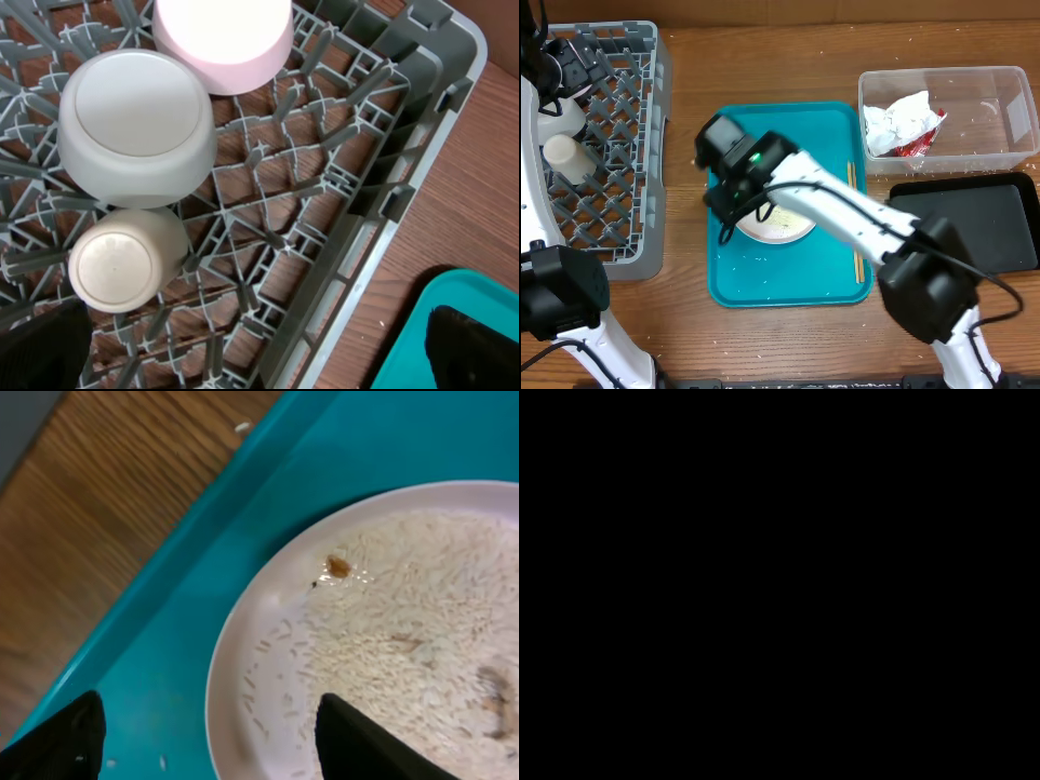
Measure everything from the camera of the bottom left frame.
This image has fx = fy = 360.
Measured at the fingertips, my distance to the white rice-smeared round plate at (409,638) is 4 inches.
